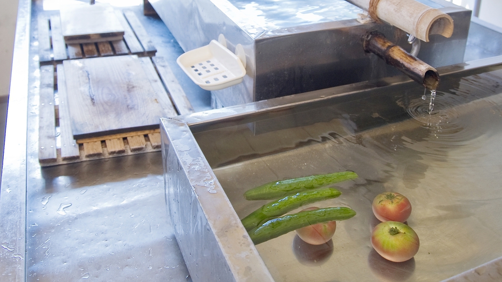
Work out how far the white plastic soap dish at (214, 66) is from the camera's viewpoint. [m] No need to be exact. Tell me briefly. It's 1.6 metres away.
Please compute the straight-line distance between the bamboo pipe at (401, 60) and the wooden drying rack at (57, 100). [m] No need to be exact. Tell me briefly. That's roughly 0.8 metres.
When you look at this picture and think about how far things are from the camera, which would you say is nearer, the wooden drying rack at (57, 100) or the bamboo pipe at (401, 60)? Tell me briefly. The bamboo pipe, by the look of it.
Please tell me the depth of the green cucumber at (297, 185) as seen from the camera. [m] No need to be exact. Tell me briefly. I'd say 1.2 metres.
Is the camera closer to the point at (302, 167) than to the point at (101, 86)? Yes.
